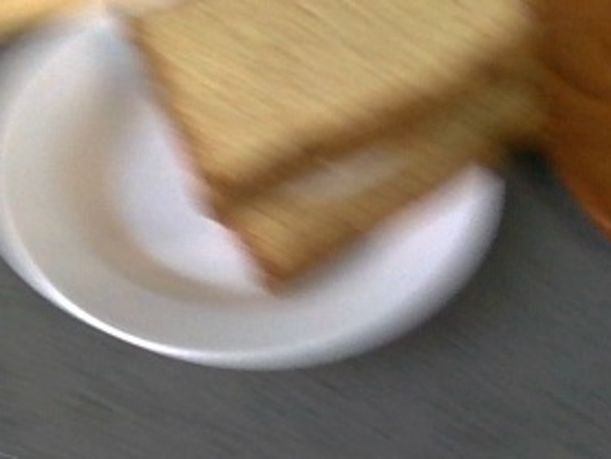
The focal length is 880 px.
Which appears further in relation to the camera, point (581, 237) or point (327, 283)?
point (581, 237)

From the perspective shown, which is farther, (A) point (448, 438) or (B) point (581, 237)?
(B) point (581, 237)

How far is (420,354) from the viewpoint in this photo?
330 mm

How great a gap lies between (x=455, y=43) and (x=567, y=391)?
13.2 cm

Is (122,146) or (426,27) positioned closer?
(426,27)

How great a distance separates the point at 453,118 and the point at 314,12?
0.203 feet

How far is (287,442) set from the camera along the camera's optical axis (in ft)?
1.005

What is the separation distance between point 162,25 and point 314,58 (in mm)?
56

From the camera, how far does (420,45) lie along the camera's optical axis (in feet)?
1.018

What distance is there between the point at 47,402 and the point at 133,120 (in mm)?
122

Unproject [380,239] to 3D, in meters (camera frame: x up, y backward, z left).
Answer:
(-0.004, -0.328, -0.027)

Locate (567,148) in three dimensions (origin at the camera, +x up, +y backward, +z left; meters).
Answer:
(0.034, -0.384, -0.112)

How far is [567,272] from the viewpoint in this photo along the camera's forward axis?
35.6 cm

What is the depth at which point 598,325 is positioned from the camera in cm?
34.2

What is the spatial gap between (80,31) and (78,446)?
170 millimetres

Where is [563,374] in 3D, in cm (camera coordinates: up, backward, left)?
(-5.4, -32.8, -9.6)

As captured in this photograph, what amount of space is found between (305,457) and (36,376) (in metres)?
0.102

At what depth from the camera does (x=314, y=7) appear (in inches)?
12.57

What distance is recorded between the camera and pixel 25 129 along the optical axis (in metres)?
0.340

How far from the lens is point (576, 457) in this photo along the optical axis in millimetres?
309

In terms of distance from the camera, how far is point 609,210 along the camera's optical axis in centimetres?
36.8
